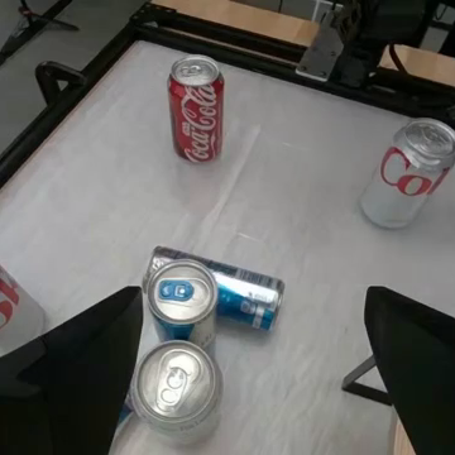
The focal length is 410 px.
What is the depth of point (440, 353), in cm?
7.4
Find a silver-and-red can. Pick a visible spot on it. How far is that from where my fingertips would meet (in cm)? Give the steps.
Where the fingertips would meet: at (251, 303), depth ≈ 11.0 cm
Silver-and-red can: at (412, 171), depth ≈ 40.2 cm
Forward = object depth − fingertip depth = 40.2 − 11.0 = 29.2 cm
Right of the fingertips ≈ 18.7 cm
Down from the fingertips ≈ -7.9 cm
Distance = √(forward² + right² + down²) = √(29.2² + 18.7² + (-7.9)²) = 35.6 cm
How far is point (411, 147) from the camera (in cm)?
39.8
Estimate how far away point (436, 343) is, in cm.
7.5
